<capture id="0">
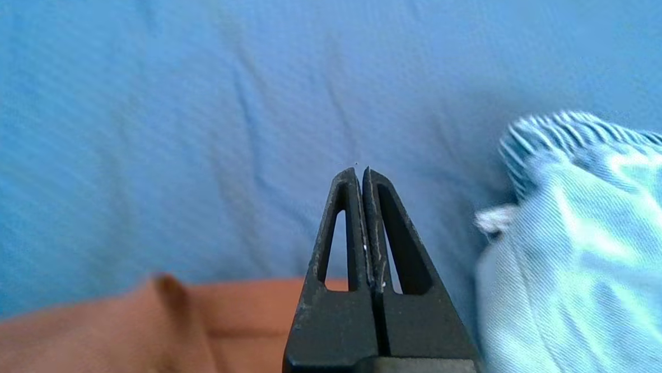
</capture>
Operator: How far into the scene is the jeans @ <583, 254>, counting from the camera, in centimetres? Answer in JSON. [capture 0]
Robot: {"result_cm": 18.4}
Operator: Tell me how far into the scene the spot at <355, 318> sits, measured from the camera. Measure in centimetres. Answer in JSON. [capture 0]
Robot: {"result_cm": 7.6}
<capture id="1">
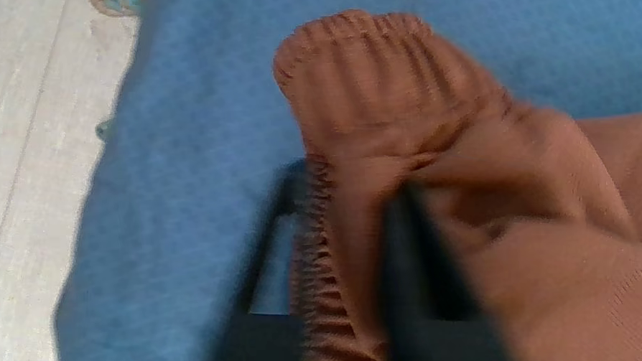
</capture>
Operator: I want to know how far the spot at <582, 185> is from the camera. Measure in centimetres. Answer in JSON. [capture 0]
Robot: {"result_cm": 19.0}
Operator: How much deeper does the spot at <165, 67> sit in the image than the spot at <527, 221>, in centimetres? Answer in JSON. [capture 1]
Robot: {"result_cm": 6.0}
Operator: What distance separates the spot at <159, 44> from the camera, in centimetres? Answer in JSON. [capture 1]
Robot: {"result_cm": 20.6}
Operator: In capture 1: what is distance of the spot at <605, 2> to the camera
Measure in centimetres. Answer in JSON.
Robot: {"result_cm": 22.1}
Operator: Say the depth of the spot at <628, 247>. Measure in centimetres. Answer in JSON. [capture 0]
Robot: {"result_cm": 18.9}
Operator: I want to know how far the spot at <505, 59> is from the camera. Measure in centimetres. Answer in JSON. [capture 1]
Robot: {"result_cm": 21.6}
